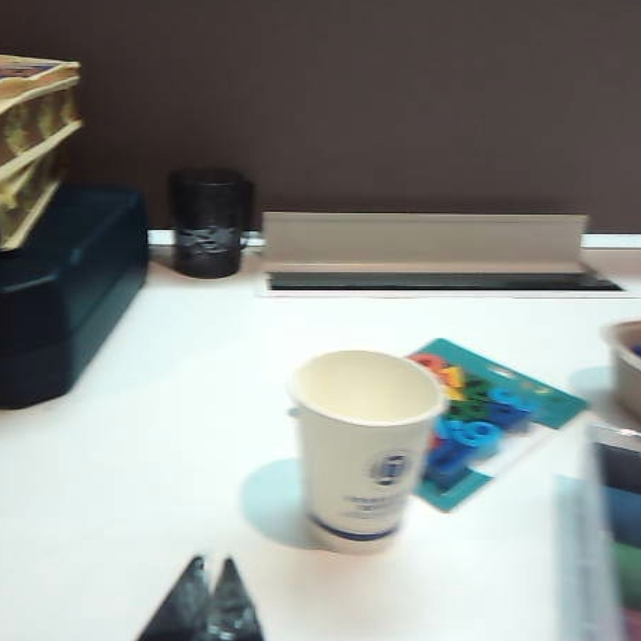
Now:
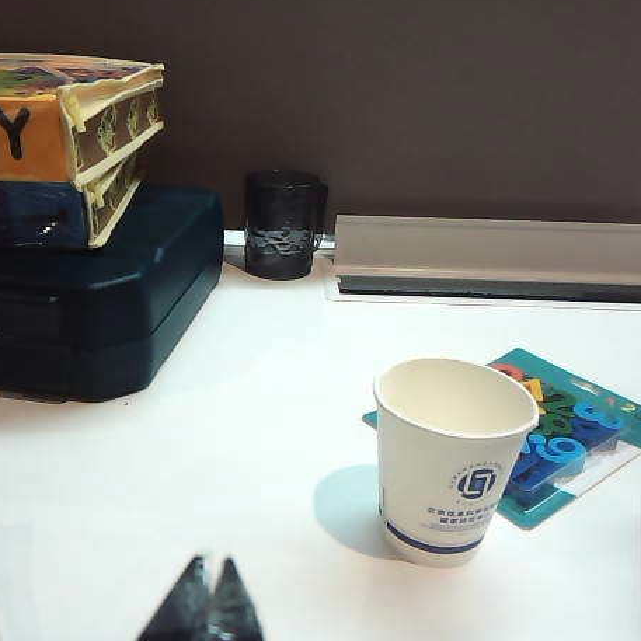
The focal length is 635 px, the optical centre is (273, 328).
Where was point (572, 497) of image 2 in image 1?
[487, 478]
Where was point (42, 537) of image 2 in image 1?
out of view
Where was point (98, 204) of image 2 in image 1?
[9, 205]
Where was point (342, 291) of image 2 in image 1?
[272, 287]
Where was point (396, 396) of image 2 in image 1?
[310, 388]
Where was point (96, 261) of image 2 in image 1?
[7, 264]
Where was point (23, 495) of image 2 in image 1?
out of view
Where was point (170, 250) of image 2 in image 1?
[88, 251]
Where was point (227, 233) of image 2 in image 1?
[153, 233]
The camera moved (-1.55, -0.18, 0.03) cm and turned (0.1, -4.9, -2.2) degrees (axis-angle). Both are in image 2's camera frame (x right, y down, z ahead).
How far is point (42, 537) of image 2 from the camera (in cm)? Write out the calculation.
Same point in image 1: out of view, so can't triangulate
Estimated depth ≈ 32.7 cm
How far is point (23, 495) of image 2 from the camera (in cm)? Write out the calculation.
Same point in image 1: out of view, so can't triangulate
Estimated depth ≈ 35.5 cm
